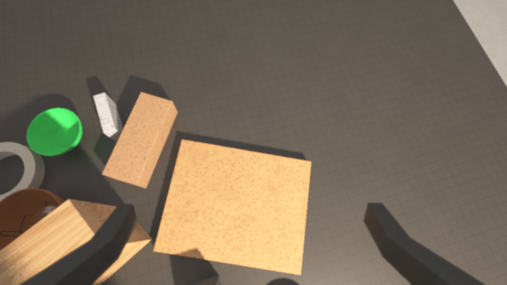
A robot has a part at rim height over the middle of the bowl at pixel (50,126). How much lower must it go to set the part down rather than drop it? Approx. 3.4 centimetres.
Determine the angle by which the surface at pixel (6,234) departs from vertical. Approx. 25 deg.
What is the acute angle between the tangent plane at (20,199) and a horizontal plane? Approx. 73 deg.
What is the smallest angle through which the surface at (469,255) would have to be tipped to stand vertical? Approx. 90 deg.
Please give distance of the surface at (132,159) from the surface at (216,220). Approx. 17.4 centimetres.
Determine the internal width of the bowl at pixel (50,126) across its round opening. Approx. 8.4 centimetres.
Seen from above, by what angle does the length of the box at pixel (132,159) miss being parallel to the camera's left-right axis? Approx. 74 deg.
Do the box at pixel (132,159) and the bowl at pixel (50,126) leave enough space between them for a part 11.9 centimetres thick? Nope.
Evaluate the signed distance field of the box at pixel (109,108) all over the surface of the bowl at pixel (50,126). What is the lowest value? Approx. 3.6 centimetres.
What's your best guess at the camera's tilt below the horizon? Approx. 72 deg.
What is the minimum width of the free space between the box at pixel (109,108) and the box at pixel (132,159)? Approx. 1.3 centimetres.
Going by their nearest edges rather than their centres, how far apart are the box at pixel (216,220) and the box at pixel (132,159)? Approx. 3.3 centimetres.
